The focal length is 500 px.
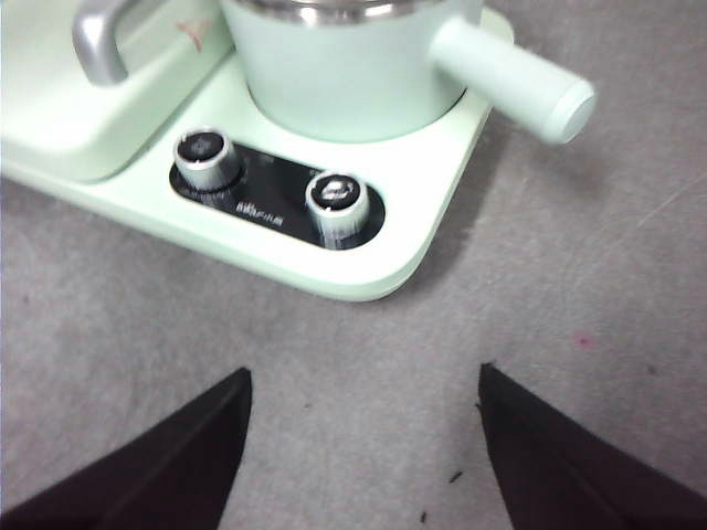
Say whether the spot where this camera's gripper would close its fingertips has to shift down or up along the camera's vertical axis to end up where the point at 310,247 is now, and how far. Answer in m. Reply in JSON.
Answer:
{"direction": "up", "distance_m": 0.038}

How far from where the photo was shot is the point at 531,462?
0.293ft

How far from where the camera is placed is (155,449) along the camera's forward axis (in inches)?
3.28

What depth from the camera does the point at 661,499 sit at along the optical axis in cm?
6.8

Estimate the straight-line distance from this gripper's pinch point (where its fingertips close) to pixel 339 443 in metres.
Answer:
0.16

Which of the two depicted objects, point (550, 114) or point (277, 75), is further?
point (277, 75)

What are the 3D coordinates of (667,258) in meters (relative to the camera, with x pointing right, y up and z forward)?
(0.191, 0.003, 0.314)

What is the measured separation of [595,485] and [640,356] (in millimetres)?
245

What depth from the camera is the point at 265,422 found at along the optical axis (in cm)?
27.6

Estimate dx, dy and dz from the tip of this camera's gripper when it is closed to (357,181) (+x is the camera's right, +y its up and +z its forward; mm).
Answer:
(-4, 74, 144)

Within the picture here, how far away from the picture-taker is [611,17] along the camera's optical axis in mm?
445

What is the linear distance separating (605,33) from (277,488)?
44.1cm

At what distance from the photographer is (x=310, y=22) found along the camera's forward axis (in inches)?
9.50

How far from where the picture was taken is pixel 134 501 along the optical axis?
72 mm

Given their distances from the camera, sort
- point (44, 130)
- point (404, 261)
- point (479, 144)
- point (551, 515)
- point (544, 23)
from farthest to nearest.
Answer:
1. point (544, 23)
2. point (479, 144)
3. point (44, 130)
4. point (404, 261)
5. point (551, 515)

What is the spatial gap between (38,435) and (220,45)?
10.60 inches

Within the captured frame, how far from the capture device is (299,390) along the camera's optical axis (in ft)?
0.93

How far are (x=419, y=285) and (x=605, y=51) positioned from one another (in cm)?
27.7

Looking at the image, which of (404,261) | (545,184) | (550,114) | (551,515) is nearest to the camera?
(551,515)

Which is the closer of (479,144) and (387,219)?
(387,219)

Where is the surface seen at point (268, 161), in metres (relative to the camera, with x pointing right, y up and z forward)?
(-0.057, 0.062, 0.304)

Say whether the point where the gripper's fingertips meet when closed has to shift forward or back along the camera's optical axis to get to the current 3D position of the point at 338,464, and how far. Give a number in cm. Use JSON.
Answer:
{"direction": "forward", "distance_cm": 13.9}

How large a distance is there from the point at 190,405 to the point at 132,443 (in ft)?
0.05

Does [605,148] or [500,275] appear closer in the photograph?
[500,275]

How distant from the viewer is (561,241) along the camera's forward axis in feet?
1.07

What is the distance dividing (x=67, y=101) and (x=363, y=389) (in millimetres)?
240

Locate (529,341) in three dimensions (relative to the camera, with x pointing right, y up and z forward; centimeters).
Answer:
(9.8, -4.6, 29.1)
